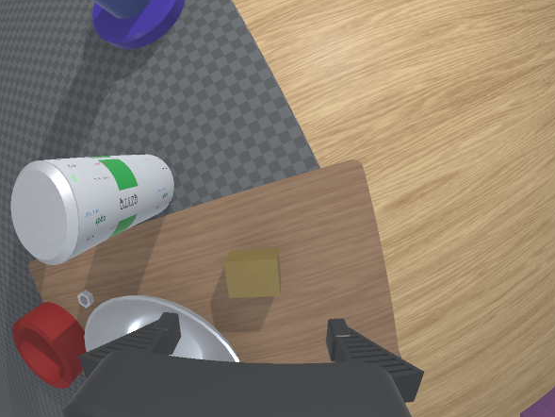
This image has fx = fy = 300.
the nut near (83, 299) depth from viewpoint:
0.263 meters
line length the nut near (83, 299) to the can near (86, 201):
0.211 meters
the spot at (391, 181) camera distance:
1.003 meters
the can near (86, 201) camera depth:
0.121 meters
front-most of the block near (253, 273), the spot at (85, 267):
The block near (253, 273)
far object the spot at (120, 315) vs the spot at (509, 53):
The spot at (509, 53)
camera-to-spot at (6, 114) distance:
0.234 meters
